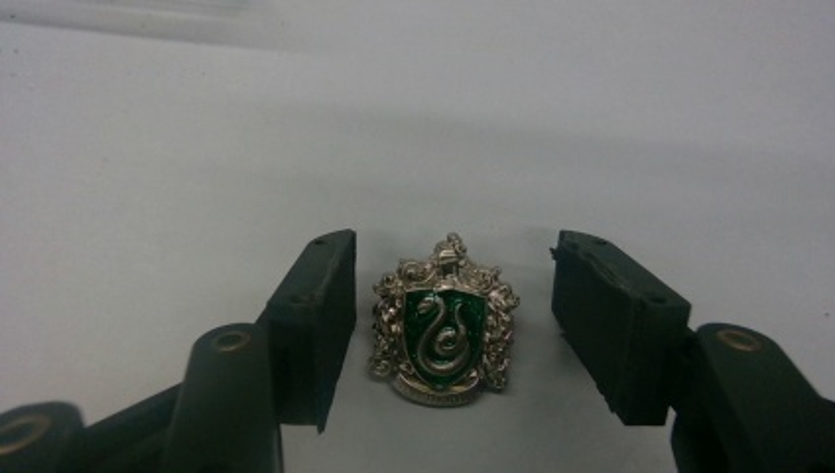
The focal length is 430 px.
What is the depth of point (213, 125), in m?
0.128
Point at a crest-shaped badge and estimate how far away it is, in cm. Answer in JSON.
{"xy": [444, 306], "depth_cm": 8.5}
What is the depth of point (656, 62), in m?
0.134
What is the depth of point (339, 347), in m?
0.077
